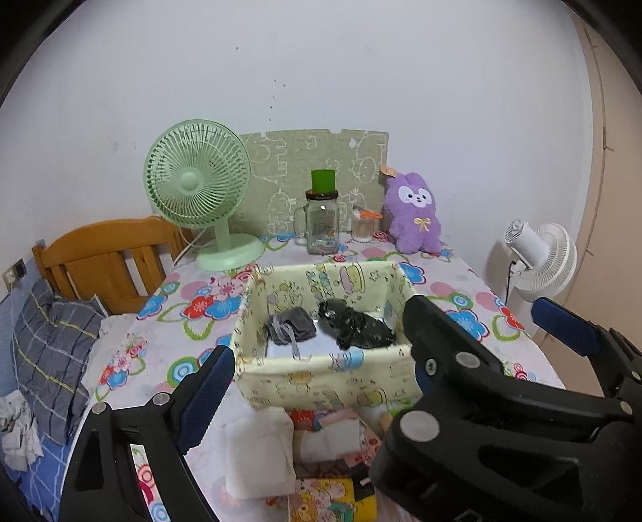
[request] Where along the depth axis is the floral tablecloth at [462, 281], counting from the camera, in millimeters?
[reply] 457
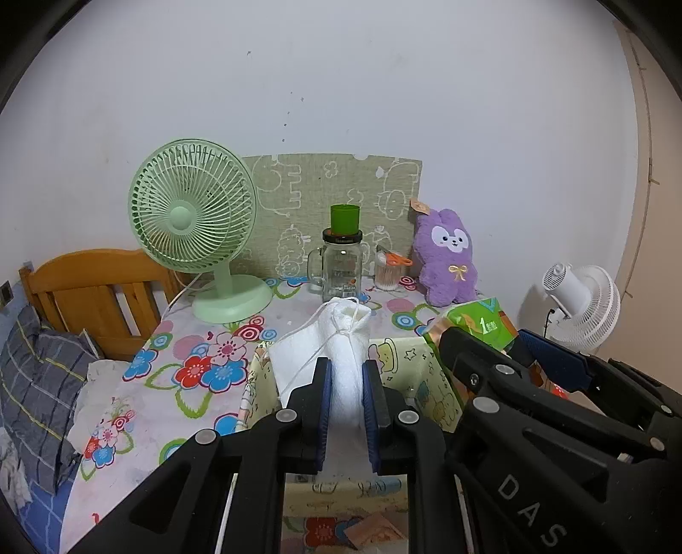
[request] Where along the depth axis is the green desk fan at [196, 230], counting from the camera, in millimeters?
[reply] 322
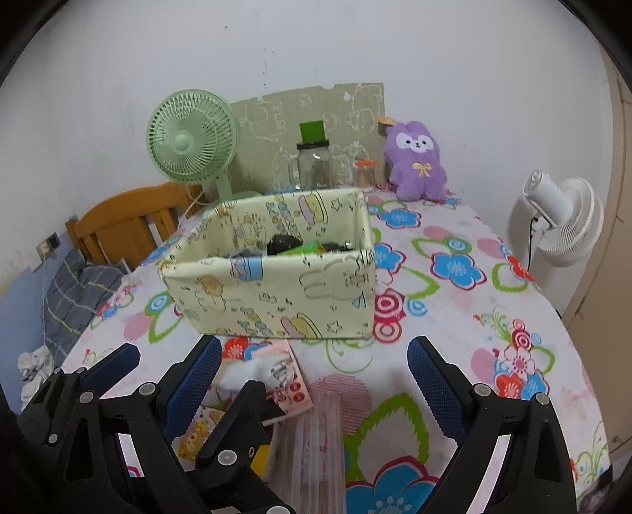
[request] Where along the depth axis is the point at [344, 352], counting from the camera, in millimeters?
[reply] 215
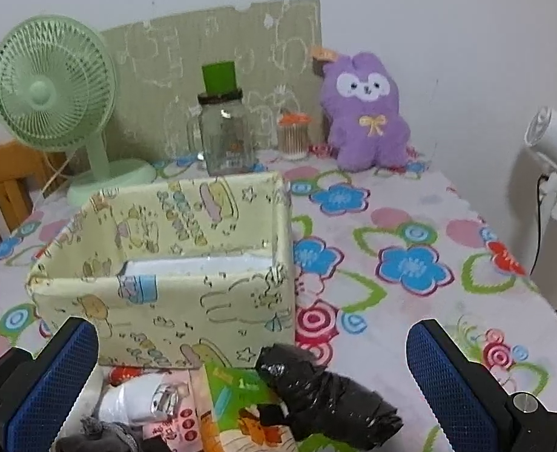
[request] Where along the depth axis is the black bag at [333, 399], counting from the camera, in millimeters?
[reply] 215
